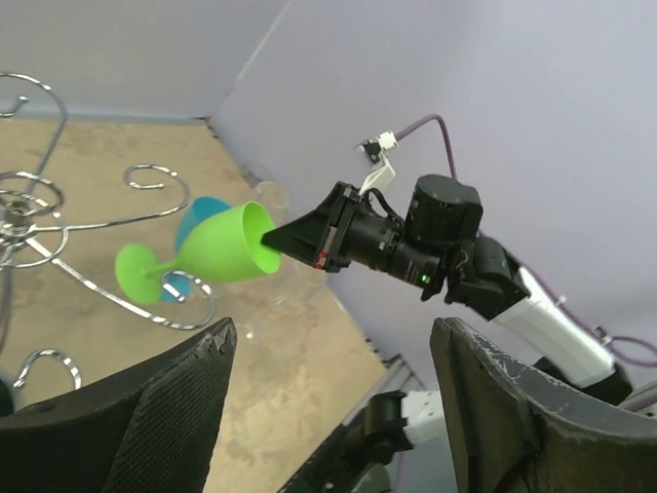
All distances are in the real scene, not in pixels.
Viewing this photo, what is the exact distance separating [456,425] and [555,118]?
2.429 ft

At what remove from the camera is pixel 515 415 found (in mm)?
77

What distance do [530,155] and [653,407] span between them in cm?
48.1

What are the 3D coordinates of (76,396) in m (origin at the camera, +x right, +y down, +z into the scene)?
(-0.047, 0.028, 0.086)

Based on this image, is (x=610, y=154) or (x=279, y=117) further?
(x=279, y=117)

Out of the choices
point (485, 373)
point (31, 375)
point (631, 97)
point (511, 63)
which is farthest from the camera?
point (511, 63)

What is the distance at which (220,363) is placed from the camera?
13.1 centimetres

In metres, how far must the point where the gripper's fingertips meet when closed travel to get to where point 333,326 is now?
0.780

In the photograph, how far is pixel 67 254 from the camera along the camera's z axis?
2.124 ft

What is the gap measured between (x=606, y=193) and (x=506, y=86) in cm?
25.0

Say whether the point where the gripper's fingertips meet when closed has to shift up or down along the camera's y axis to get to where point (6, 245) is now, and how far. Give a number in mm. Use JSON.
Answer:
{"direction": "up", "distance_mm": 27}

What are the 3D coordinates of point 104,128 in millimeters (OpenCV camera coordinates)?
(-410, -216, 847)

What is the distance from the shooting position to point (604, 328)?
740 mm

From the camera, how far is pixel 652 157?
0.653m

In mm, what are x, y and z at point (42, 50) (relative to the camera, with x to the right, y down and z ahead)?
(-434, -298, 710)

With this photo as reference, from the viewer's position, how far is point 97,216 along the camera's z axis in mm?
719

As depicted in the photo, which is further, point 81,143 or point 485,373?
point 81,143

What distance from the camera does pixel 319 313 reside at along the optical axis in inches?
36.00

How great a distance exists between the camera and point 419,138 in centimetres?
85.9

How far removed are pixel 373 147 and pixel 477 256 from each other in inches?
6.44

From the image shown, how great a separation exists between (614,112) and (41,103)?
0.946 m

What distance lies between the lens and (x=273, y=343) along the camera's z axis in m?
0.787

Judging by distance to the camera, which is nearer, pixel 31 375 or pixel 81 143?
pixel 31 375

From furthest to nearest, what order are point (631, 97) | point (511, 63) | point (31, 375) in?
point (511, 63) → point (631, 97) → point (31, 375)

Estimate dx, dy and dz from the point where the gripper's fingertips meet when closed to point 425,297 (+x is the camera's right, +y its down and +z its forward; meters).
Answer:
(0.104, 0.030, 0.337)

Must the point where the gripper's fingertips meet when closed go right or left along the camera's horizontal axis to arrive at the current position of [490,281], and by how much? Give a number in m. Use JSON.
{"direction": "right", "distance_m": 0.163}

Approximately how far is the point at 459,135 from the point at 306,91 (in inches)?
14.15
